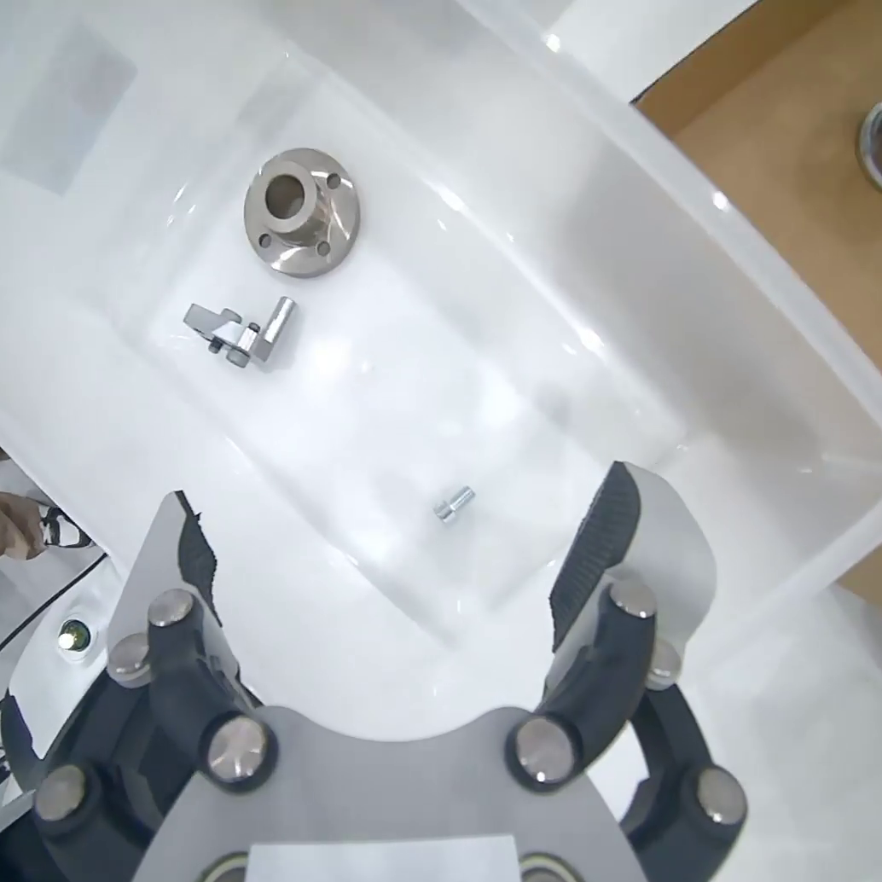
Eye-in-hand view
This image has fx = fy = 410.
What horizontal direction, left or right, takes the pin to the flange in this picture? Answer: left
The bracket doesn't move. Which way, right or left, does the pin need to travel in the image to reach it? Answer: left
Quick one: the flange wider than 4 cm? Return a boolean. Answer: true
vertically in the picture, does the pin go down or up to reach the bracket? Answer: up
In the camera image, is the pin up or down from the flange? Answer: down
